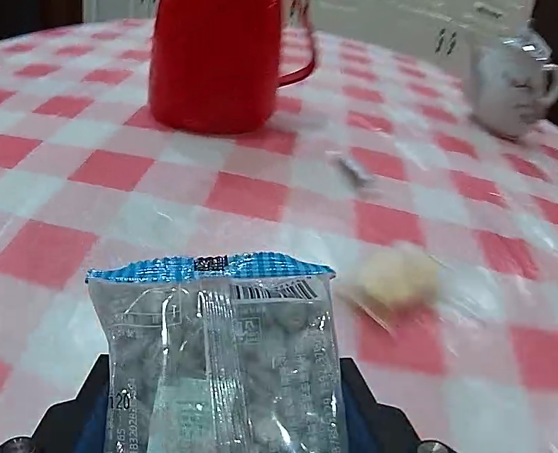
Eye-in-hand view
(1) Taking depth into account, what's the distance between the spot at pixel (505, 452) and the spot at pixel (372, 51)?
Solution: 33.2 inches
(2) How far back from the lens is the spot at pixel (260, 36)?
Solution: 15.4 inches
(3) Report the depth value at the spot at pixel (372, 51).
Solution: 34.3 inches
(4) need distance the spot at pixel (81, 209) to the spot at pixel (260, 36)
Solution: 9.2 inches
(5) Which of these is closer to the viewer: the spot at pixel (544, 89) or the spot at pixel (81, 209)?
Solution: the spot at pixel (81, 209)
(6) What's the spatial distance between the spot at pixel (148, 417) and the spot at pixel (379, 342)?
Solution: 6.8 inches
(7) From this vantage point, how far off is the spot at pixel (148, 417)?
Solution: 3.7 inches
